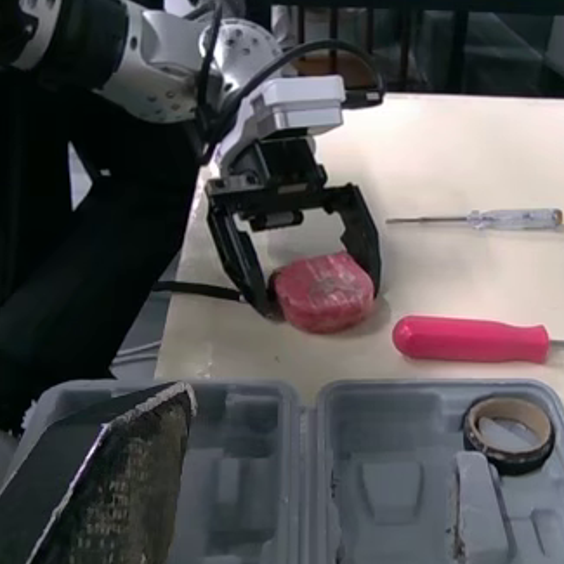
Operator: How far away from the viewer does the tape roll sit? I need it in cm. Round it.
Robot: 33
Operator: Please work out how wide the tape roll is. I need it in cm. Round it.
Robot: 4
